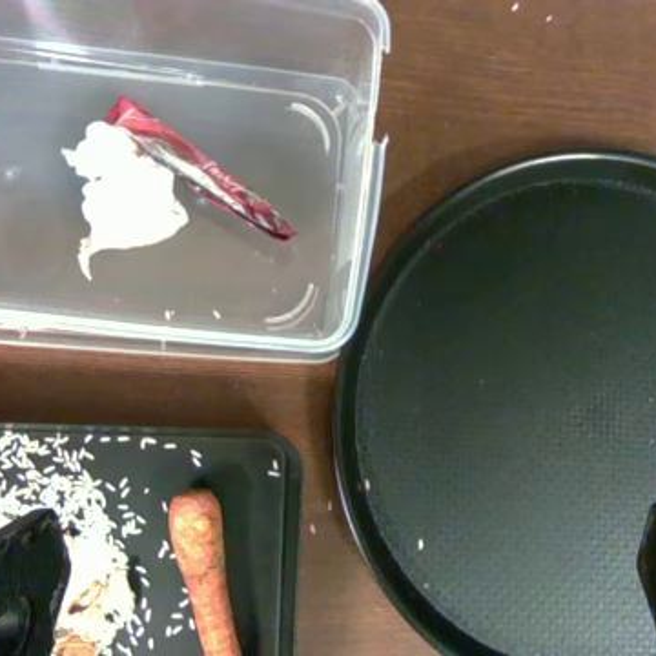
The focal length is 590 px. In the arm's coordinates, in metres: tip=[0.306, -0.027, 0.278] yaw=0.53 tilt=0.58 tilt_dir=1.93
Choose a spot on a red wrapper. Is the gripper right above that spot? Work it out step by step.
Red wrapper: pixel (168, 148)
Spot straight below the gripper: (306, 431)
Offset right in the image ≈ -0.086 m
Offset up in the image ≈ 0.168 m
Image right, in the arm's axes = (cos(yaw), sin(yaw)) = (cos(0.53), sin(0.53)) = (0.863, 0.506)
Image up, in the arm's axes = (-sin(yaw), cos(yaw)) = (-0.506, 0.863)
Move = offset right × image right + offset up × image up = -0.086 × (0.863, 0.506) + 0.168 × (-0.506, 0.863) = (-0.159, 0.101) m
New position = tip + move = (0.306, -0.027) + (-0.159, 0.101) = (0.147, 0.074) m
Distance to move = √((-0.159)² + 0.101²) = 0.188 m
Lined up (within 0.02 m)? 0.188 ≥ 0.02, so no
